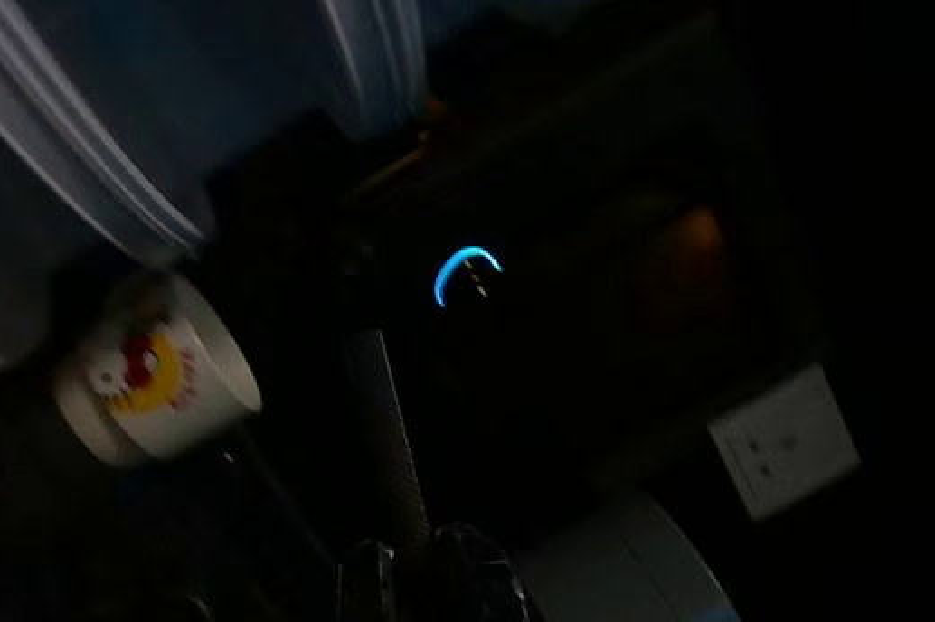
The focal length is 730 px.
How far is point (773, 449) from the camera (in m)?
0.507
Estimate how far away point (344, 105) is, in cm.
26.2
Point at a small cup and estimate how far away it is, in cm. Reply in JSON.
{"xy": [161, 378], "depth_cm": 36.0}
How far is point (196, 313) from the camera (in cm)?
40.1
